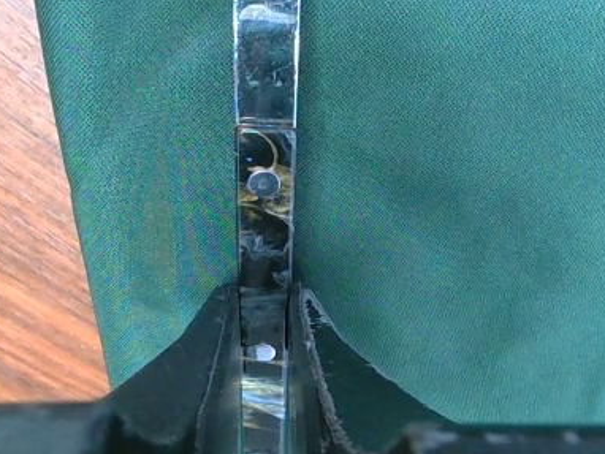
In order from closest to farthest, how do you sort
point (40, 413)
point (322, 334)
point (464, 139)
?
1. point (40, 413)
2. point (322, 334)
3. point (464, 139)

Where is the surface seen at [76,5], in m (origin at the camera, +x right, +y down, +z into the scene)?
(-0.042, -0.041, 0.113)

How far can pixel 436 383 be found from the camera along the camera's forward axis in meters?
0.170

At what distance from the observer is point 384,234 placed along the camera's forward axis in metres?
0.144

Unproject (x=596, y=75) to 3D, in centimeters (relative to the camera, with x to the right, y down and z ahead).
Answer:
(5.8, -3.0, 12.5)

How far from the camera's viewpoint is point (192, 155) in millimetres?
130

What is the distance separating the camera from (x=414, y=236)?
5.67 inches

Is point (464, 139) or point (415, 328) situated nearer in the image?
point (464, 139)

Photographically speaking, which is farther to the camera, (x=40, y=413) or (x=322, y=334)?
(x=322, y=334)

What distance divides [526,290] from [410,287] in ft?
0.093

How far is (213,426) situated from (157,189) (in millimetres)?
70

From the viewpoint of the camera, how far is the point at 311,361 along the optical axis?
97 millimetres

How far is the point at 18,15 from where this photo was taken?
0.116 m

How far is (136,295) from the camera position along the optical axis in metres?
0.150

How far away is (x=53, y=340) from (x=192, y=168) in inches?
2.59

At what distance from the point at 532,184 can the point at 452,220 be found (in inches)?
0.74

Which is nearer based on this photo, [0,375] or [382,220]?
[382,220]

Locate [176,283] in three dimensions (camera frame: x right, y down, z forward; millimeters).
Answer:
(-30, 14, 149)

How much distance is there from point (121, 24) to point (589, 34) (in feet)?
0.293

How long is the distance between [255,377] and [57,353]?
55 mm

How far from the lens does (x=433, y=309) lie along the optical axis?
15.6cm

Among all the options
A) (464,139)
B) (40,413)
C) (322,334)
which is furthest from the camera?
(464,139)

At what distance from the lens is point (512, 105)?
0.420ft
